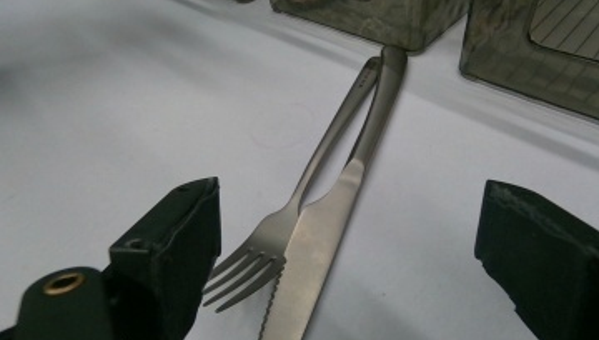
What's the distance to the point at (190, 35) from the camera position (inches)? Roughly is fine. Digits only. 12
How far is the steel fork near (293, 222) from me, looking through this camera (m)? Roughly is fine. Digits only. 0.17
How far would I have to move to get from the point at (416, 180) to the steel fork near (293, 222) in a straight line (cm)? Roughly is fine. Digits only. 6
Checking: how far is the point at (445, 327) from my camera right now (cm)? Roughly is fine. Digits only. 13
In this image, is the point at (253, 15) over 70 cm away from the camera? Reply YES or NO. NO.
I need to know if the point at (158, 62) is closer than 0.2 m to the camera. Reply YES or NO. NO.
